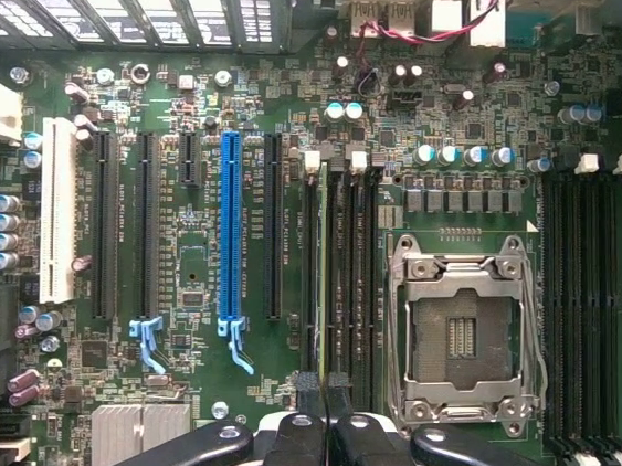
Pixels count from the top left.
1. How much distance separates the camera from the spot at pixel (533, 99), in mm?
232 mm
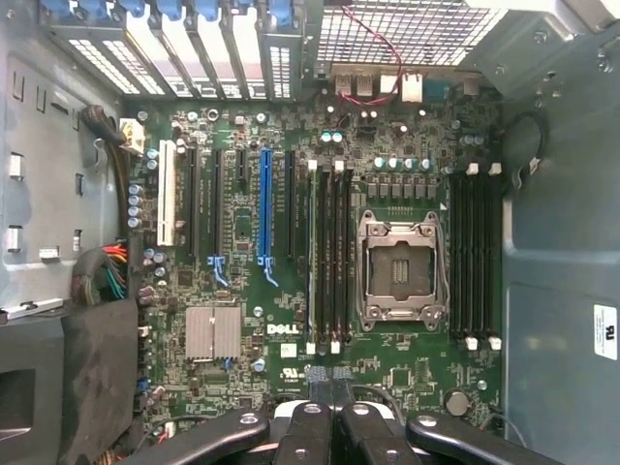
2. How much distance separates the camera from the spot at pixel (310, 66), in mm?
307 mm
